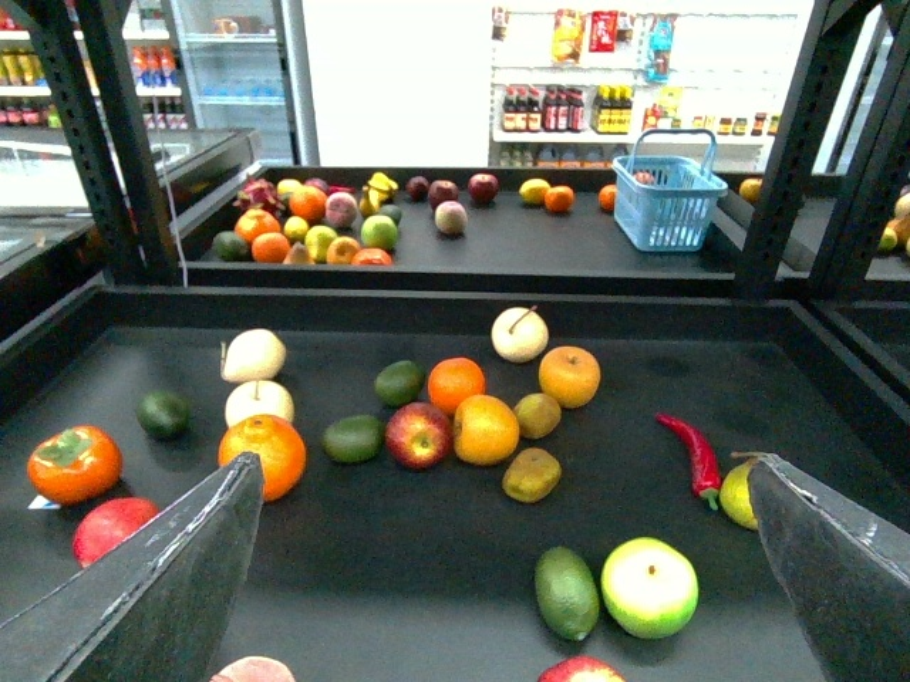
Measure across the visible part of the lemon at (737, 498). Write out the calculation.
Real size ~ 6.1 cm
Edge pixels: (737, 467), (738, 523)
Apparent size = sqrt((738 - 737)**2 + (523 - 467)**2) = 56 px
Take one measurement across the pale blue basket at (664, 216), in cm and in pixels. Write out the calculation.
Real size ~ 26.2 cm
Edge pixels: (618, 192), (727, 189)
Apparent size = sqrt((727 - 618)**2 + (192 - 189)**2) = 109 px
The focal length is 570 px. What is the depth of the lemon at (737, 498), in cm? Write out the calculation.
Depth = focal length * real size / apparent size = 570 * 6.1 / 56 = 62.1 cm
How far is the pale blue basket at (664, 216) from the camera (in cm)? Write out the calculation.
Depth = focal length * real size / apparent size = 570 * 26.2 / 109 = 137.0 cm
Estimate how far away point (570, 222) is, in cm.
153.1
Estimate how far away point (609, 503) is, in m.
0.643
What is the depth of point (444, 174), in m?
1.817
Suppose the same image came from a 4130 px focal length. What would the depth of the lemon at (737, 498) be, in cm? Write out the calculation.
Depth = focal length * real size / apparent size = 4130 * 6.1 / 56 = 449.9 cm
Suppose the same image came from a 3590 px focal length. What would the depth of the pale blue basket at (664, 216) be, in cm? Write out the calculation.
Depth = focal length * real size / apparent size = 3590 * 26.2 / 109 = 862.9 cm
